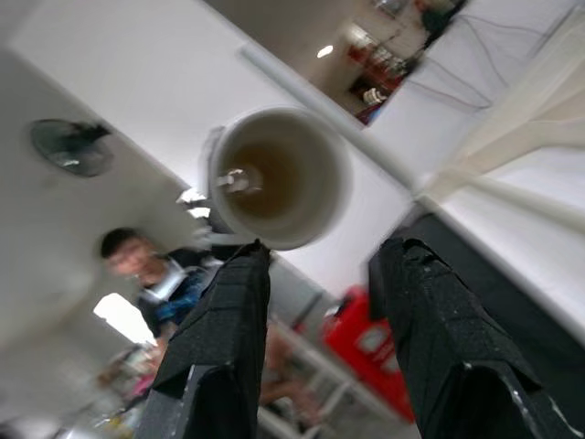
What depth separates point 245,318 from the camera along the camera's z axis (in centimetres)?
6.8

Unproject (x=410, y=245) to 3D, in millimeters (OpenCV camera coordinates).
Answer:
(29, 8, 90)

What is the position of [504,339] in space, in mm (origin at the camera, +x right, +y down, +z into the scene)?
(37, 22, 63)

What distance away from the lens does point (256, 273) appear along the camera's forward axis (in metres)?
0.084

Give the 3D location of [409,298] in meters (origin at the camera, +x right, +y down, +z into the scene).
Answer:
(0.025, 0.018, 0.078)

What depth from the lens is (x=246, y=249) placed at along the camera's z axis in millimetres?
97

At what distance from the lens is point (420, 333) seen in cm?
7.2

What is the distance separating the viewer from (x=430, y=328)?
0.224 feet

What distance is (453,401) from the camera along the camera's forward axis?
0.062 m

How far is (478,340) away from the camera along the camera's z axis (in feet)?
0.202

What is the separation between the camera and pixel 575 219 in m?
0.274

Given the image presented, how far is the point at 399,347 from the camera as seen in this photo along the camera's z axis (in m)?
0.081
